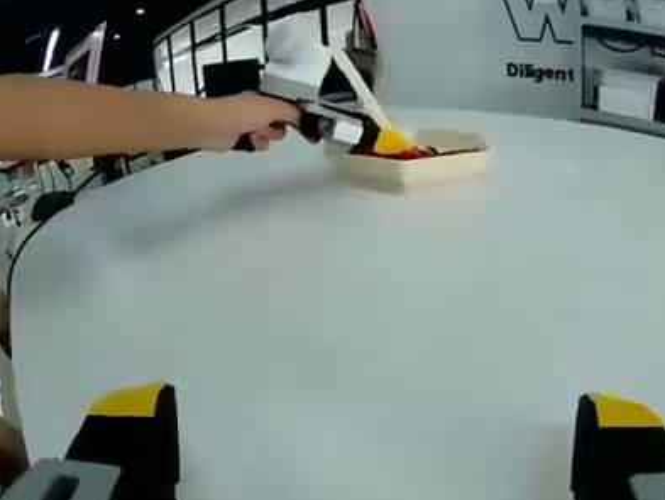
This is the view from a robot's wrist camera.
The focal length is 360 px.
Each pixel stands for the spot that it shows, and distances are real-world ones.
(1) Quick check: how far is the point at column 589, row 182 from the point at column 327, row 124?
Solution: ~325 mm
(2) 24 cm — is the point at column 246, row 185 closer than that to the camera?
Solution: No.
